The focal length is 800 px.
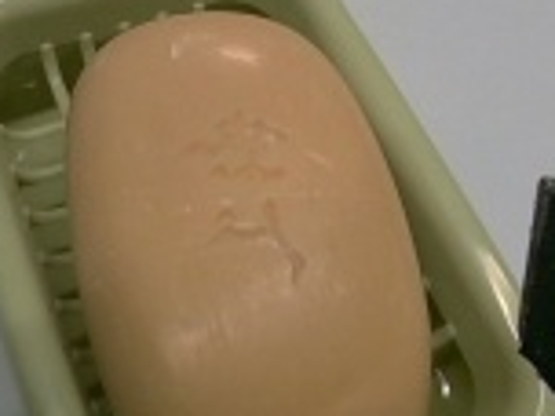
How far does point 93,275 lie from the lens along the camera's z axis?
124mm

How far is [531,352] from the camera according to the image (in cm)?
10.3

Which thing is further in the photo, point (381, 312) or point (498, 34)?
point (498, 34)

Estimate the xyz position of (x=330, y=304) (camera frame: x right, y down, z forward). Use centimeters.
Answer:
(0.7, 1.5, 12.3)

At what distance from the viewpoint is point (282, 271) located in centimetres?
12.3

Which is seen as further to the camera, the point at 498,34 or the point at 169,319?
the point at 498,34

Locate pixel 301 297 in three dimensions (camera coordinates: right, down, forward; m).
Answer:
(0.003, 0.013, 0.122)

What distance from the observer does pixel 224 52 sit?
14.1cm

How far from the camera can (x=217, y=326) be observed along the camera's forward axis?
4.65 inches

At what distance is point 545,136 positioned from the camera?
202 mm

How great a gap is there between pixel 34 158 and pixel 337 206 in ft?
0.214

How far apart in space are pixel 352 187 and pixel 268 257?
2.0 centimetres

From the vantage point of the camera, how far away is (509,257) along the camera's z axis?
0.608 ft

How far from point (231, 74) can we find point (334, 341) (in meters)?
0.049

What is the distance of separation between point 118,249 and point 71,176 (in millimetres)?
19

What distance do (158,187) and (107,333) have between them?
0.080ft

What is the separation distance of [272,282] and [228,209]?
1.4cm

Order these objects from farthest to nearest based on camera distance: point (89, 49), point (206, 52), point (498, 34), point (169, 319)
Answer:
1. point (498, 34)
2. point (89, 49)
3. point (206, 52)
4. point (169, 319)

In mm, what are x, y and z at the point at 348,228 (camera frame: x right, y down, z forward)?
(11, 3, 130)

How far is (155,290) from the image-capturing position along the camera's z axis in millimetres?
120

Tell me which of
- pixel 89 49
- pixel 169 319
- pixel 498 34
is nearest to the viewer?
pixel 169 319

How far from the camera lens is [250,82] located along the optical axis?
0.139 metres
